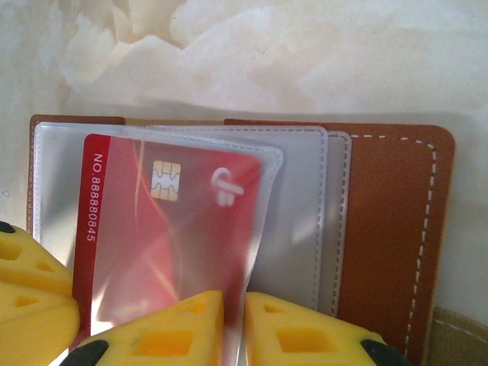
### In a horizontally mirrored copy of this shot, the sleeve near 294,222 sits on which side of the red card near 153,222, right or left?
Left.

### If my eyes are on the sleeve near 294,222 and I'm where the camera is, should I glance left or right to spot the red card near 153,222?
Left.

